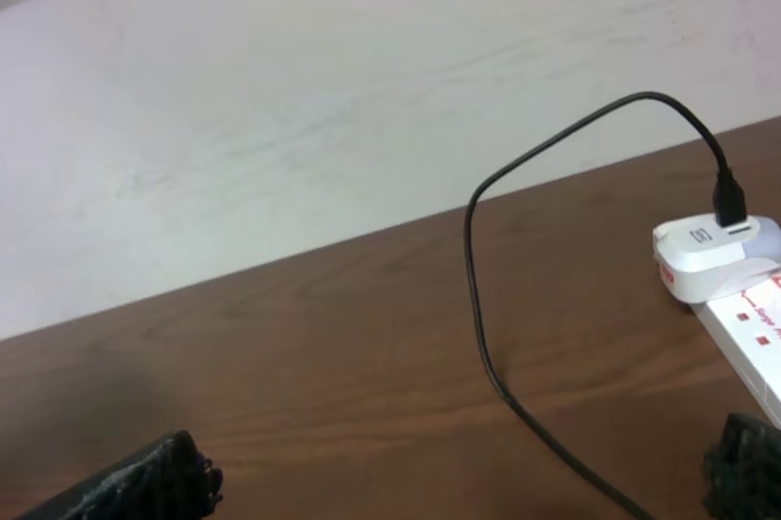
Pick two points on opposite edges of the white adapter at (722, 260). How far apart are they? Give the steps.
Physical size ≈ 5.3 cm
Opposite edges: (712, 213), (730, 293)
Size in pixels = sqrt((730 - 712)^2 + (293 - 213)^2) = 82 px
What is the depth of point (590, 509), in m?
0.25
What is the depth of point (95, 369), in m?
0.56
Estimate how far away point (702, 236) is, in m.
0.32
